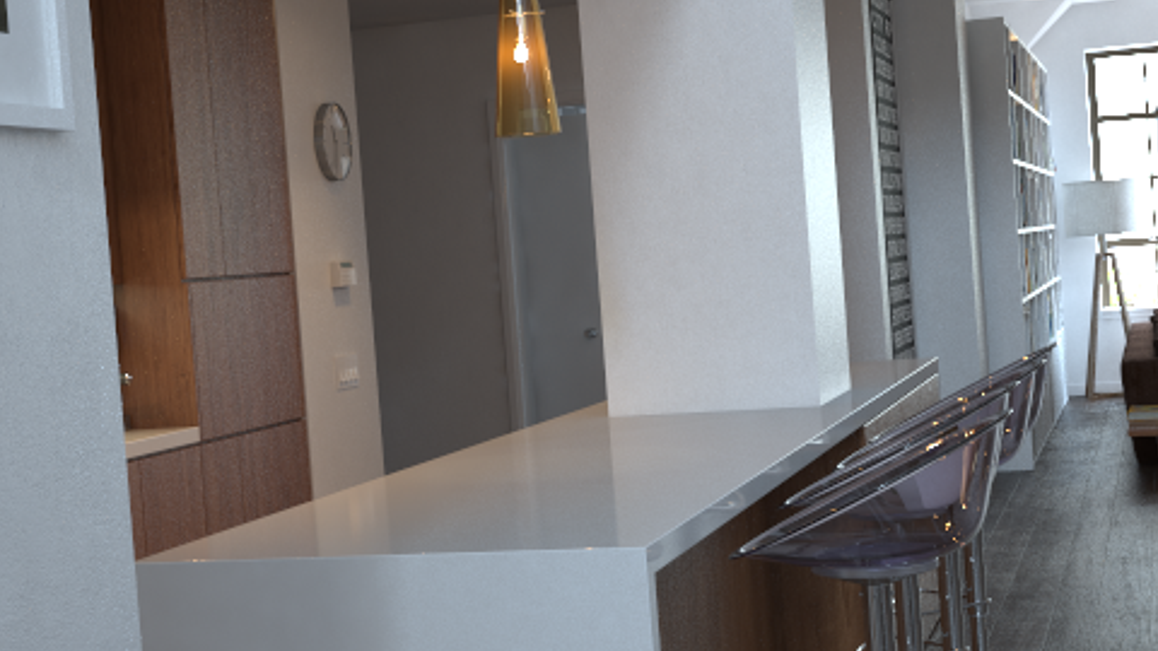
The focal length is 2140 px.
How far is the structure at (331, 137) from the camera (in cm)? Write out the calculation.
Opposite edges: (328, 102), (337, 181)
Real size ≈ 30.8 cm
Size in pixels = √((337 - 328)² + (181 - 102)²) = 80 px
Distance = focal length · real size / size in pixels = 2140 · 30.8 / 80 = 823.9 cm
